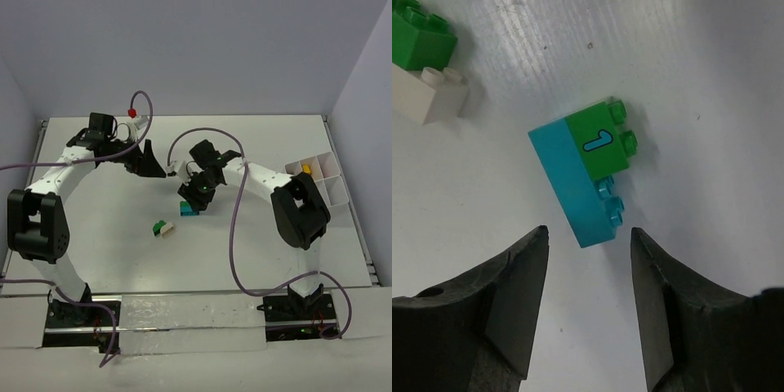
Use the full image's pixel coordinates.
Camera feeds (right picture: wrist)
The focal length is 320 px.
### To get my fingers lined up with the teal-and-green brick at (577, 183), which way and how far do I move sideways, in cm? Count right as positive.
-0.5

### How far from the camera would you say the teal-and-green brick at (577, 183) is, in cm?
15.0

